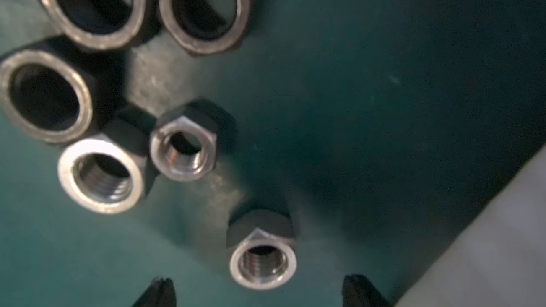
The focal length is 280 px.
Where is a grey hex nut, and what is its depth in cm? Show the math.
Location: (105, 170)
Edge pixels: (69, 195), (146, 150)
Size in pixels = √((146 − 69)² + (195 − 150)²) = 89 px
True size ≈ 2.6 cm
Distance from the camera = focal length × true size / size in pixels = 280 × 2.6 / 89 = 8.2 cm
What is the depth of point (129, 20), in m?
0.064
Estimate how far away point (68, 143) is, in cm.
7.7
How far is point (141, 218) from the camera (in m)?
0.100
